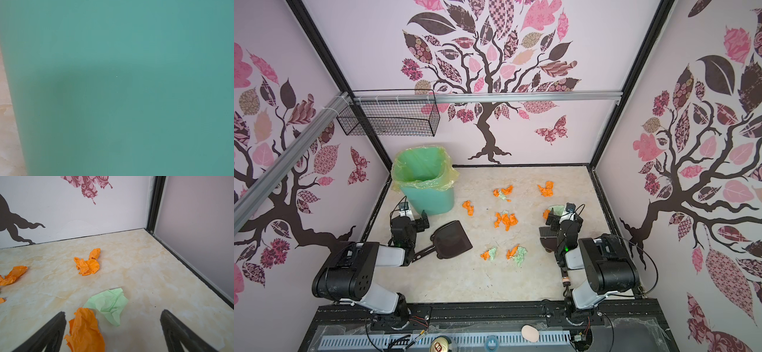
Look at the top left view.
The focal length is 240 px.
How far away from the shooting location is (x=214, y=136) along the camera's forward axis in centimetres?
10.2

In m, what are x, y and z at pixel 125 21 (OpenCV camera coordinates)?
(0.001, -0.017, 0.075)

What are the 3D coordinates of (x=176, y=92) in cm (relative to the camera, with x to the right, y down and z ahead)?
(1.8, 0.2, 9.0)

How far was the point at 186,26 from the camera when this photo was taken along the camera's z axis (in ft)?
0.255

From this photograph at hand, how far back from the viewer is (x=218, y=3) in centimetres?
7.6

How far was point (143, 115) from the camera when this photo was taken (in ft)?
0.310

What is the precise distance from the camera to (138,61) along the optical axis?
8.2cm

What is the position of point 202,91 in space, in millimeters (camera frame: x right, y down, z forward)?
(25, 2, 90)

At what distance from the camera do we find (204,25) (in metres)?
0.078

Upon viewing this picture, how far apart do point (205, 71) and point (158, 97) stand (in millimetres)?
14

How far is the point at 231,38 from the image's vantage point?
0.081 metres

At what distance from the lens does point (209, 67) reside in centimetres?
8.6

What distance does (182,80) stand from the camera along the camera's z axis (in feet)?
0.286
